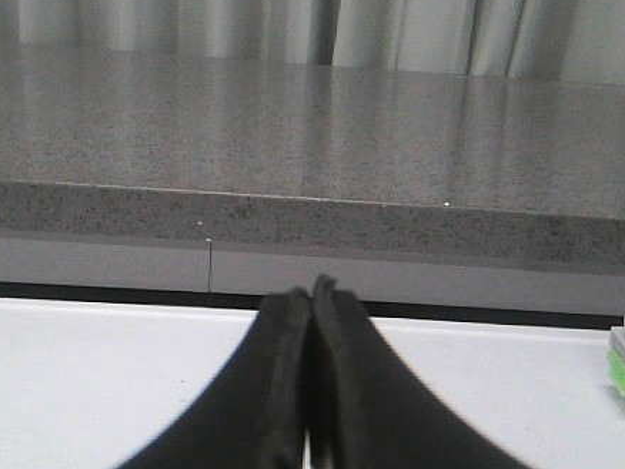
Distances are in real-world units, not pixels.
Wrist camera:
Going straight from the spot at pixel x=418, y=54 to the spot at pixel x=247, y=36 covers 28 cm.
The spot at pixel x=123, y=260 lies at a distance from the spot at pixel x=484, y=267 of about 28 cm.
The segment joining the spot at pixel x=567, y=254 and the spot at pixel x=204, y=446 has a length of 50 cm.
